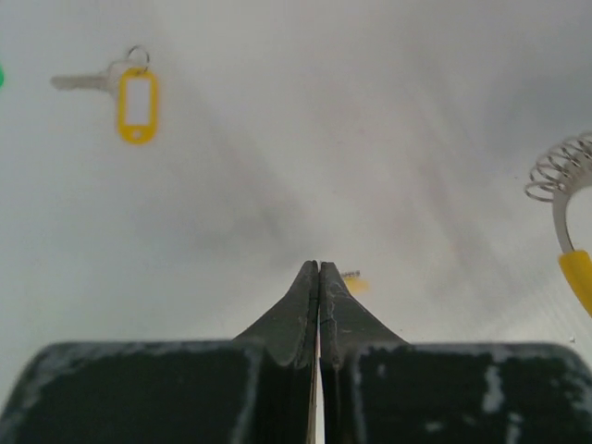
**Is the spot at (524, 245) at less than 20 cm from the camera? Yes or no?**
No.

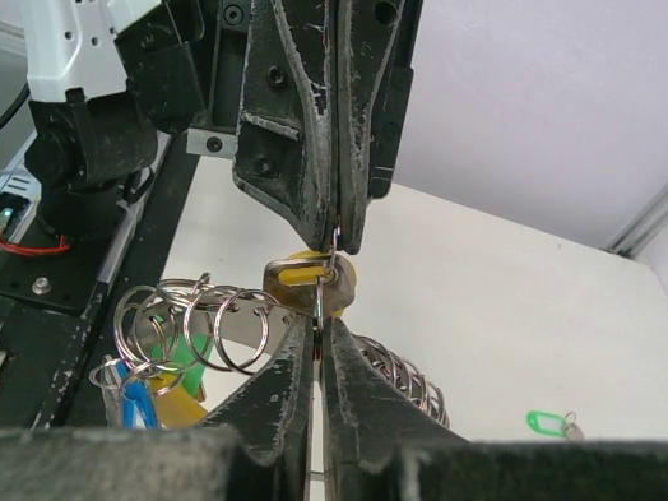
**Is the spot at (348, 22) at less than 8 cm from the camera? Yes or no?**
No.

